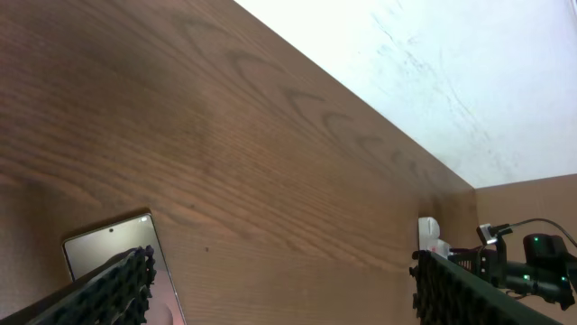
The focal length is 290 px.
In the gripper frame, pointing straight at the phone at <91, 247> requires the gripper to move down.
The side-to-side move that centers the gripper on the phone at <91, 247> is 18.1 cm left.
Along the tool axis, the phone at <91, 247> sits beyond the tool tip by 13.2 cm.
